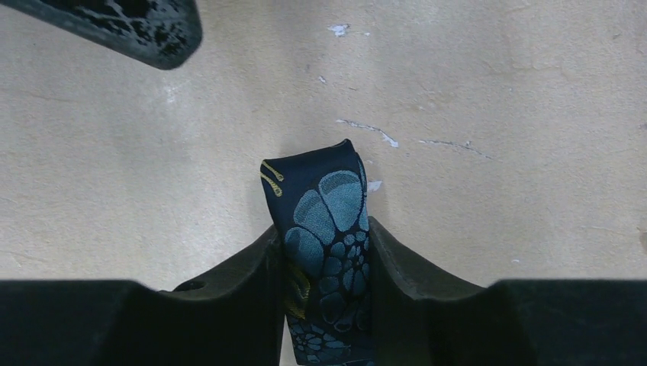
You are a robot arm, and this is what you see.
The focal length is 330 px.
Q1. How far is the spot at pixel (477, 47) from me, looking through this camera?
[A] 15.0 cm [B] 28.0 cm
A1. [A] 15.0 cm

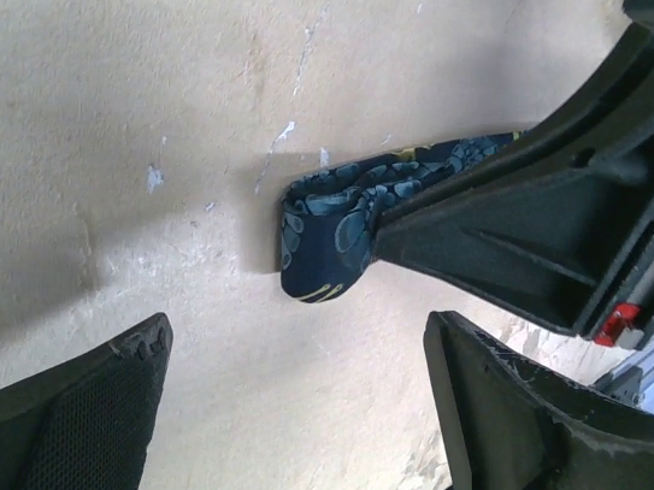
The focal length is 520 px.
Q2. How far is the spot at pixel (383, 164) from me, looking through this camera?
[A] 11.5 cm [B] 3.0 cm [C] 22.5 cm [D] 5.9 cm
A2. [C] 22.5 cm

